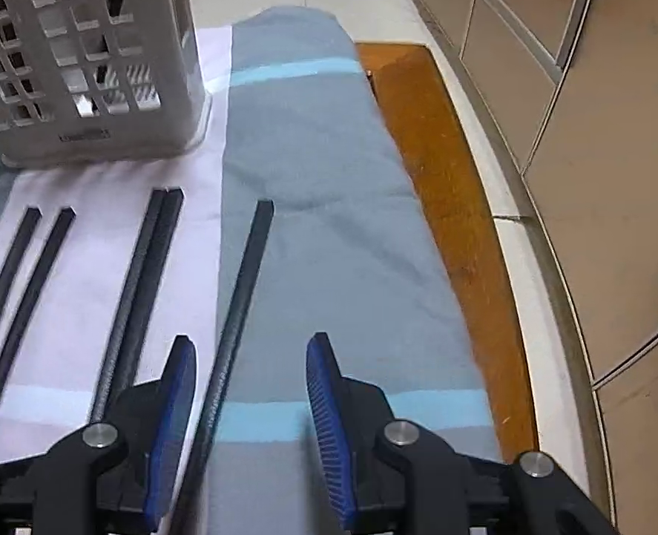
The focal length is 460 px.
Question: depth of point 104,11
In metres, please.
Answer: 0.161 metres from the camera.

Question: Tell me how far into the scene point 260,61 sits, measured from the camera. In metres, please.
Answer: The depth is 0.273 metres.

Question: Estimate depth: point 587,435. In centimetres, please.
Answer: That's 56.6 centimetres.

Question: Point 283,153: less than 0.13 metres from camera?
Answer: no

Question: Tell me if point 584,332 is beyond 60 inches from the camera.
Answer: no

